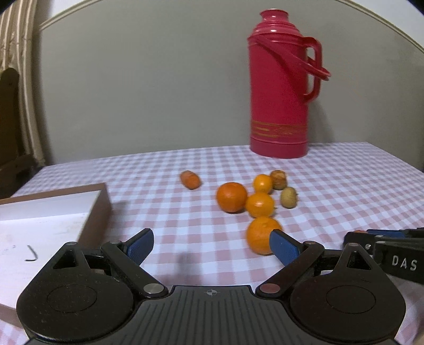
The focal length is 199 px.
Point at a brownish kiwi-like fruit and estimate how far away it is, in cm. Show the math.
Location: (289, 197)
Endpoints: (289, 186), (289, 209)
Size in pixels = 209 − 186 = 23 px
True size ≈ 2.9 cm
Distance = focal length × true size ÷ size in pixels = 199 × 2.9 ÷ 23 = 25.1 cm
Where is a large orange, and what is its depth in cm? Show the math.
Location: (231, 197)
Endpoints: (215, 197), (247, 197)
Size in pixels = 247 − 215 = 32 px
True size ≈ 4.0 cm
Distance = focal length × true size ÷ size in pixels = 199 × 4.0 ÷ 32 = 24.9 cm
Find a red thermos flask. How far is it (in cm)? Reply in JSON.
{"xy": [280, 84], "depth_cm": 36.1}
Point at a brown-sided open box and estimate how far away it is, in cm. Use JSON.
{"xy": [97, 209], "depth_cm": 21.4}
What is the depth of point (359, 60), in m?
0.432
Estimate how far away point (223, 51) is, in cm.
44.7
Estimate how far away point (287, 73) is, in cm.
34.3
